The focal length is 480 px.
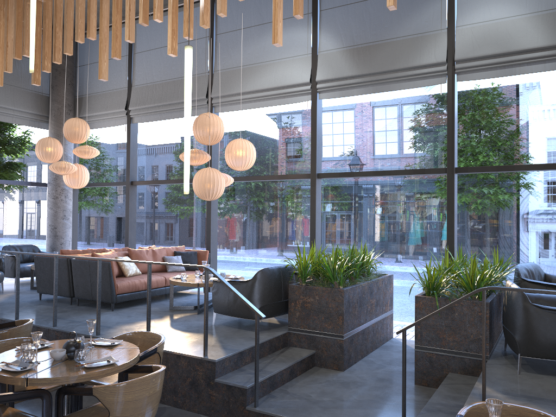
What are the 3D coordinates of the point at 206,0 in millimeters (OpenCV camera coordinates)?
(-774, -2252, 5221)

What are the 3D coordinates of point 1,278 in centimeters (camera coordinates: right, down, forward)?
(-475, 121, 826)

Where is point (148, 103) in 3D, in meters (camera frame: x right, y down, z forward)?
(-2.51, -2.04, 9.35)

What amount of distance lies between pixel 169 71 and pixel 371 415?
7283 millimetres

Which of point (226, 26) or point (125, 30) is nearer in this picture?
point (125, 30)

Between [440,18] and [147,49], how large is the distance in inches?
222

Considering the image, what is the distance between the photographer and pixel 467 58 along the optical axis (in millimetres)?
6396

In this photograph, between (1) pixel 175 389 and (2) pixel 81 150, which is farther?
(2) pixel 81 150

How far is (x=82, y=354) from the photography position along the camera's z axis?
3605 millimetres

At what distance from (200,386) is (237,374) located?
359 mm

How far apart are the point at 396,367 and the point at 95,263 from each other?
424cm

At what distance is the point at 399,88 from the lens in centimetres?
693

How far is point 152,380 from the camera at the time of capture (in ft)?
11.0

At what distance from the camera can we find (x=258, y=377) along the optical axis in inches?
169

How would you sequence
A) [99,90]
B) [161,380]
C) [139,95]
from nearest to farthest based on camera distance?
[161,380] → [139,95] → [99,90]

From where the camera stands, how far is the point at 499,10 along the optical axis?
6.27 meters

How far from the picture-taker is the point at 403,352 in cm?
365

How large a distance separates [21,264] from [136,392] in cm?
722

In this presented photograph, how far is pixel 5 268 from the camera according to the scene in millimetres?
9019

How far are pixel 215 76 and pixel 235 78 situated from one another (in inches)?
18.0

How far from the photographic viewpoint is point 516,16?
6.17m

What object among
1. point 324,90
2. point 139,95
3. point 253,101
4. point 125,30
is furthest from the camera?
point 139,95
